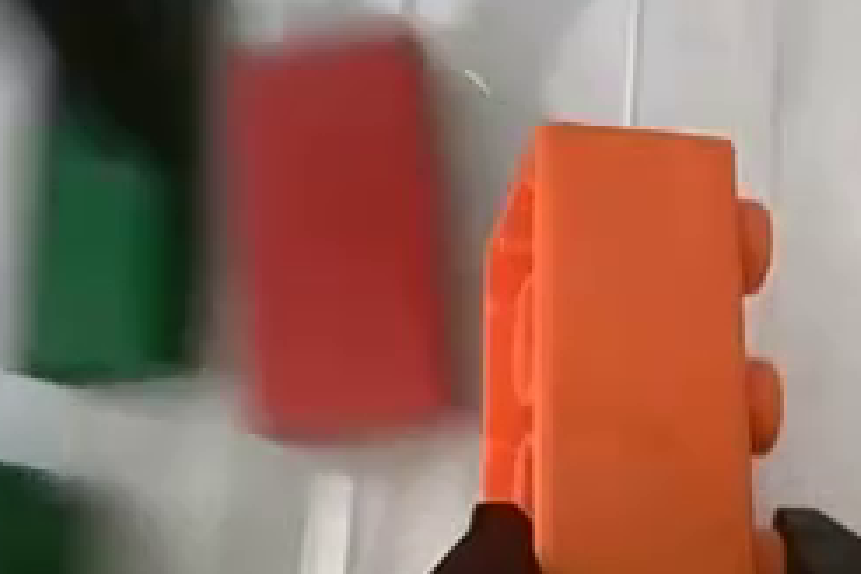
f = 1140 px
Q: what is distance of the long red block at (334, 159) to the camera
(in millimetres) Digits only.
A: 166
Q: Need to know how long the long red block at (334, 159) is before moving on. (in millimetres) Digits only.
A: 60
Q: Teleop here, how wide is the long red block at (334, 159) so I can set the jaws, in millimetres? Digits only.
A: 29
